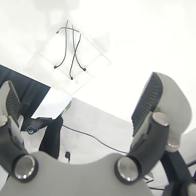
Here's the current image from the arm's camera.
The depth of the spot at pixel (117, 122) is 1409 mm.
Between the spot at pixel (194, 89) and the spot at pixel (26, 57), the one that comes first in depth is the spot at pixel (26, 57).
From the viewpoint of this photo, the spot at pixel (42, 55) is 223 mm away.
